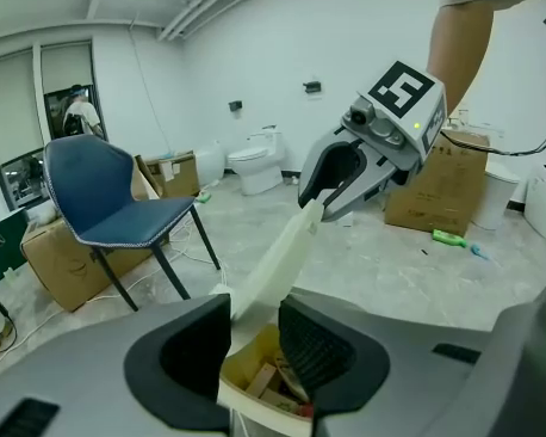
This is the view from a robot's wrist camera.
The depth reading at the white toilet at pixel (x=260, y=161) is 1.88 m.
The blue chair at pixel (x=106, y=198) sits 0.63 m from the camera.
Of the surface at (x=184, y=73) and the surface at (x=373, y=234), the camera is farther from the surface at (x=184, y=73).
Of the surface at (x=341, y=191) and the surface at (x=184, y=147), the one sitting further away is the surface at (x=184, y=147).
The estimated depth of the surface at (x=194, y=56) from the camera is 2.28 m.
